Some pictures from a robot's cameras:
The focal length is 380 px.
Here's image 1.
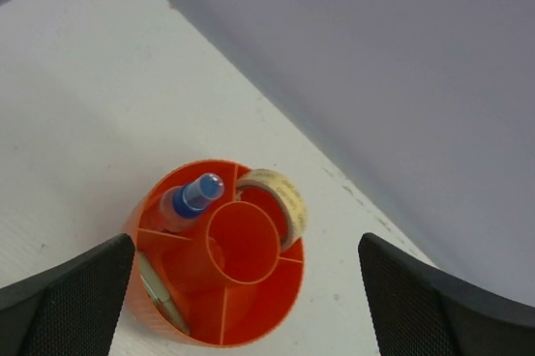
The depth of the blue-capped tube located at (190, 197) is 24 cm.
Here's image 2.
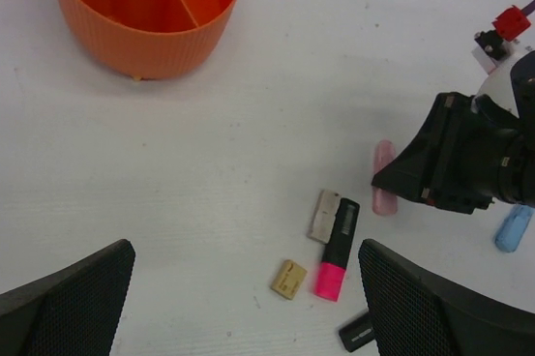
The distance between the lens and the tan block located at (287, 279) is 36 cm.
